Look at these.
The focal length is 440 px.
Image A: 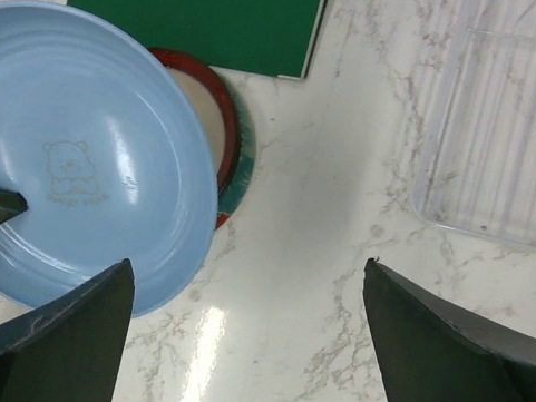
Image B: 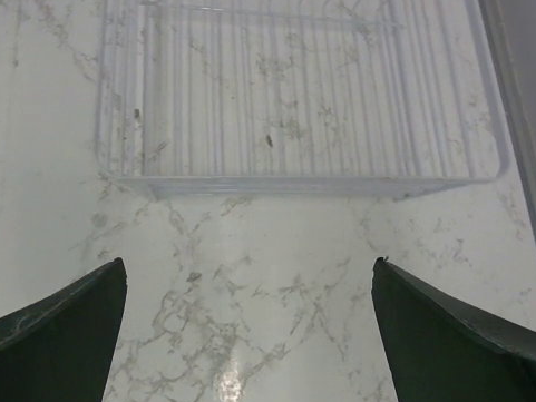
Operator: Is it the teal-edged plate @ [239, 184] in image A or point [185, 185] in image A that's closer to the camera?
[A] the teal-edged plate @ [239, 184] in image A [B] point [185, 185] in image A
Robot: B
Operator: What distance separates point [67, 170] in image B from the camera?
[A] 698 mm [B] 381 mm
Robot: B
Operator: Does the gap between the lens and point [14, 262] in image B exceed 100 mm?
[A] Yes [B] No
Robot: A
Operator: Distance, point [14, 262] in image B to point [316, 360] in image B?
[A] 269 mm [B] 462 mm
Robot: A
